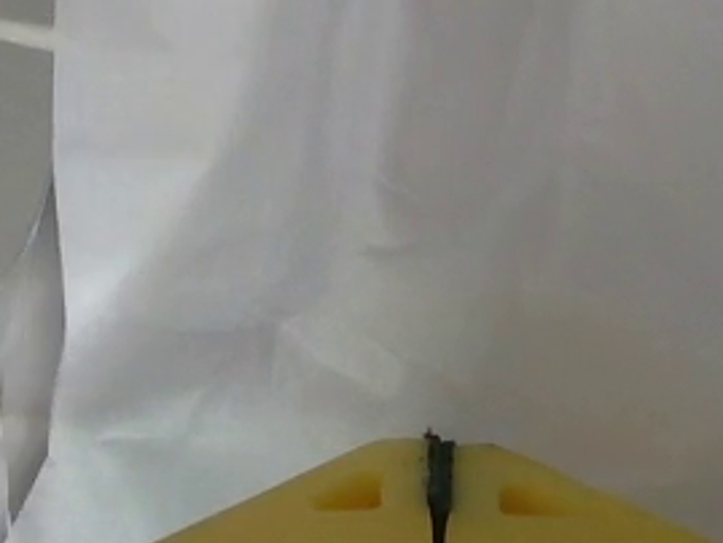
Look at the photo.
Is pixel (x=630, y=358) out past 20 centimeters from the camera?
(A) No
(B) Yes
(A)
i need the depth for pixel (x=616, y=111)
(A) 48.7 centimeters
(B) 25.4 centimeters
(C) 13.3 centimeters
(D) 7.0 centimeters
(C)
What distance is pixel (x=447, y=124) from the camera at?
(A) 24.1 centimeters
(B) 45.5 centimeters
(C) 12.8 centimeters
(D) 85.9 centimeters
(C)
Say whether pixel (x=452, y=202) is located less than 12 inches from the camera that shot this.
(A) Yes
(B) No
(A)
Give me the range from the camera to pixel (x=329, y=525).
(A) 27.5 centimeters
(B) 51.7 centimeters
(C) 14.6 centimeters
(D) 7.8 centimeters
(D)
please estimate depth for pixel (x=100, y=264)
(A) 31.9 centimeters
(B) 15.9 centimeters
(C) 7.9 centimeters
(B)
